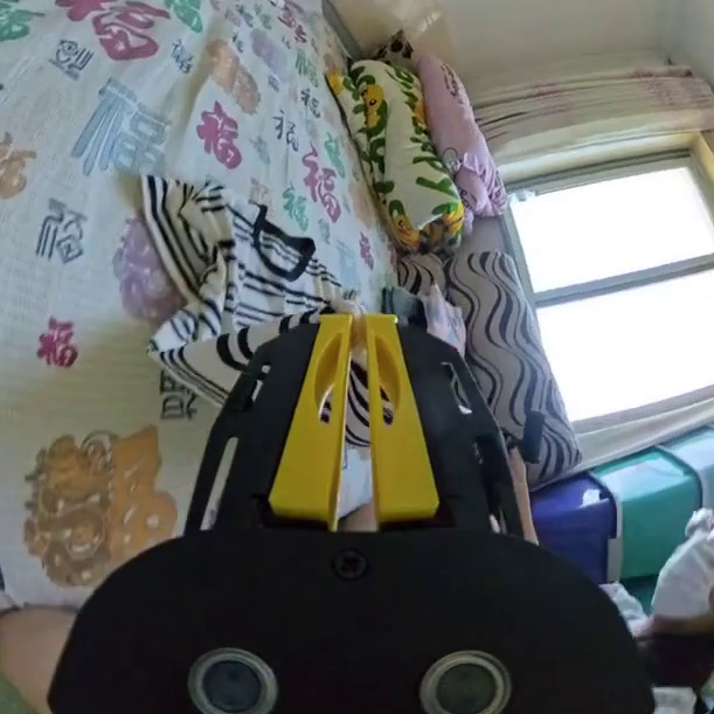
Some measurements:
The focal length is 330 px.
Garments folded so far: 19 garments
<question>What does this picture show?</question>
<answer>A black gripper with yellow fingers is holding a black-and-white striped garment over a bed with a colourful character-print cover, beside a bright window.</answer>
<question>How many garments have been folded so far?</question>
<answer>19 garments</answer>
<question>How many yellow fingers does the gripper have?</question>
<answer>Two</answer>
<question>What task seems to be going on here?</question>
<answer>Handling or folding clothes</answer>
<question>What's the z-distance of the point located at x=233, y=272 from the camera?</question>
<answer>0.391 metres</answer>
